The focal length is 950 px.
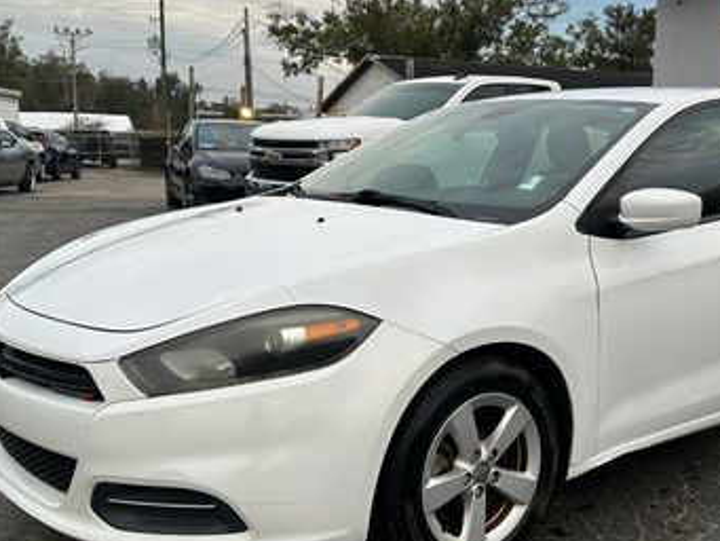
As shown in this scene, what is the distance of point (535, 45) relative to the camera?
145 feet

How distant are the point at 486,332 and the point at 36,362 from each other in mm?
1283

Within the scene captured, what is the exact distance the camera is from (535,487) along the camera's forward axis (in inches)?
117

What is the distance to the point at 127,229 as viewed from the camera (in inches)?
150

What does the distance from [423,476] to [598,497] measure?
113 centimetres

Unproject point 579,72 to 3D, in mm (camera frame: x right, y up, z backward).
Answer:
(6881, 6190, -29379)

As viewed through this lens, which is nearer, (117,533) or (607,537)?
(117,533)

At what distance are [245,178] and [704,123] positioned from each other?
1010 cm

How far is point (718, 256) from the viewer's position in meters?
3.40

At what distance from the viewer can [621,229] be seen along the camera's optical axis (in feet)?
10.3

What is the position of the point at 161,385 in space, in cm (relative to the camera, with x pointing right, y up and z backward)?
(-51, -30, -253)

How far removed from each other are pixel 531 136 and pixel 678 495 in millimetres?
1504

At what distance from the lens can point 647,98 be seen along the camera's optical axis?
12.0ft

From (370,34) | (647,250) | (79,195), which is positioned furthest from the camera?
(370,34)

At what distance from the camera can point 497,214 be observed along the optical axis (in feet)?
10.2

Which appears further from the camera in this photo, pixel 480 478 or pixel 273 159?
pixel 273 159

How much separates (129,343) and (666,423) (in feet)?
6.16

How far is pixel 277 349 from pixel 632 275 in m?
1.28

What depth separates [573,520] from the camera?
11.0 feet

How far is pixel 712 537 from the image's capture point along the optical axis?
317cm

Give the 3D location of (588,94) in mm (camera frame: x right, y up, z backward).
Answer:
(983, 761, -4038)

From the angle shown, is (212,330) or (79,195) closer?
(212,330)

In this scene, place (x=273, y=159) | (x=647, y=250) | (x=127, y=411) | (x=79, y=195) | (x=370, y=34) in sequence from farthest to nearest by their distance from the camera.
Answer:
(x=370, y=34), (x=79, y=195), (x=273, y=159), (x=647, y=250), (x=127, y=411)
